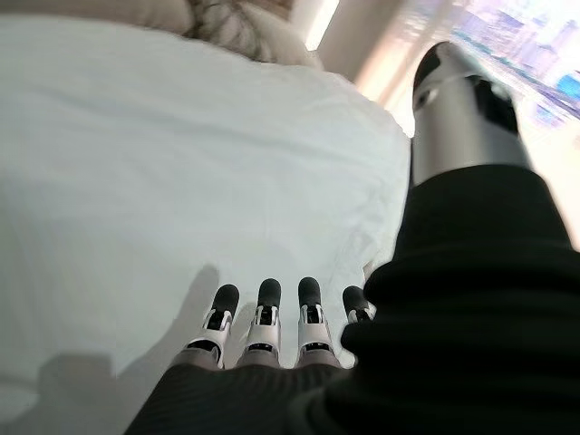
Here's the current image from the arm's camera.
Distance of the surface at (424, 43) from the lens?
1.93 m
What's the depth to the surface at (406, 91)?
2.12 m
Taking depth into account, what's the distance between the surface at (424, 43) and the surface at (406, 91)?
0.31 m
